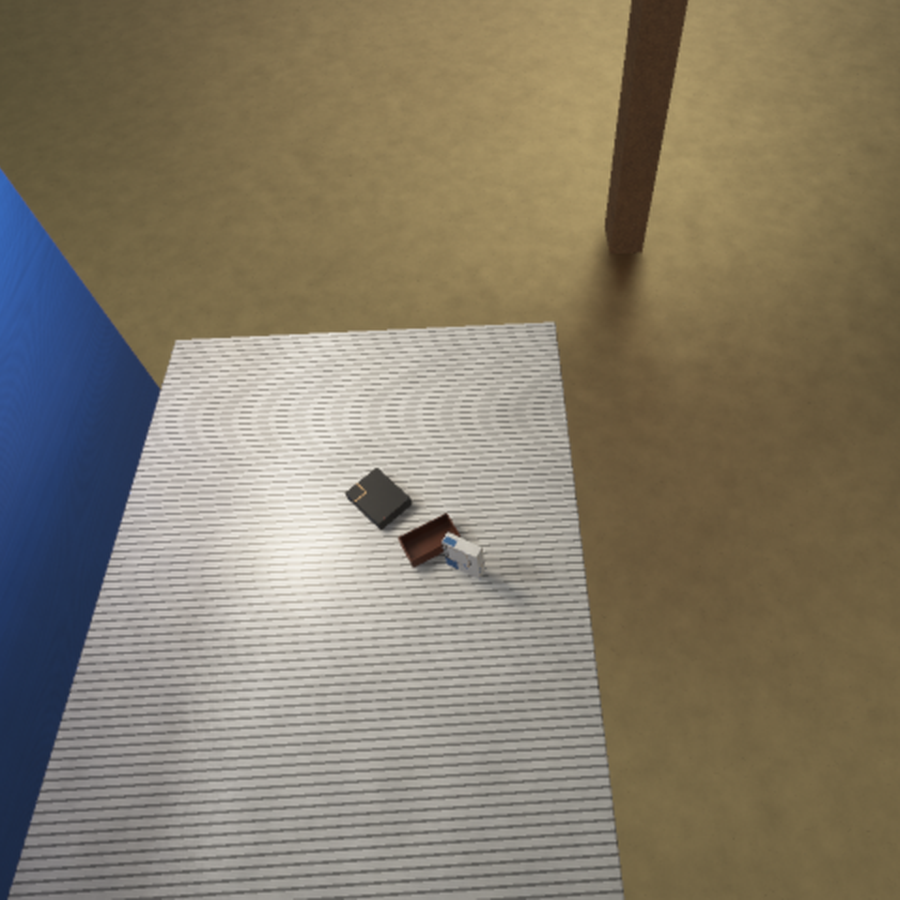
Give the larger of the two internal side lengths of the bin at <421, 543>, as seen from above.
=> 69 millimetres
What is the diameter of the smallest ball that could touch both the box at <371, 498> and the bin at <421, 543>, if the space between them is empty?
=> 34 millimetres
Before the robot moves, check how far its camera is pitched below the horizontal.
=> 56 degrees
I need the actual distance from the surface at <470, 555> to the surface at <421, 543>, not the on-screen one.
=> 107 millimetres
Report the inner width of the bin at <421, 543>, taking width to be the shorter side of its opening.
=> 36 millimetres
